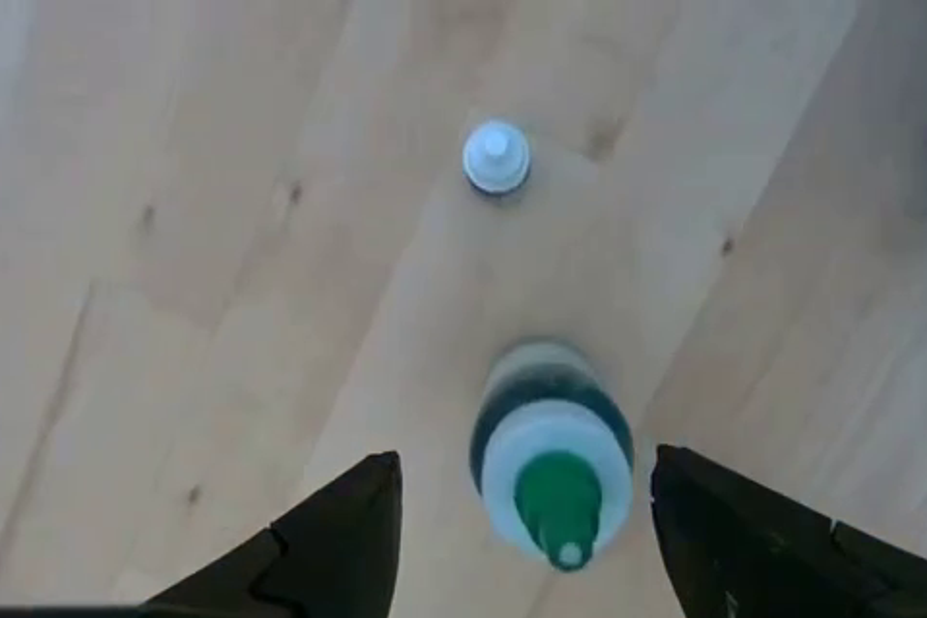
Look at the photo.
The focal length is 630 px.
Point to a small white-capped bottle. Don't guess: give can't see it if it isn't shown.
(498, 157)
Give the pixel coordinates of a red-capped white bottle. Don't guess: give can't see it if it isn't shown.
can't see it
